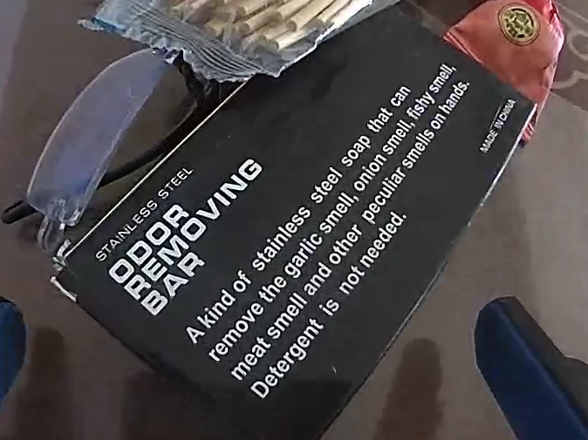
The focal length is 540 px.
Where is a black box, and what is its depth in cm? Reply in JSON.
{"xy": [271, 257], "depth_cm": 10.0}
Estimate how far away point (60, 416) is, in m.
0.115
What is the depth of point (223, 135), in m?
0.112
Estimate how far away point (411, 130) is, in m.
0.116
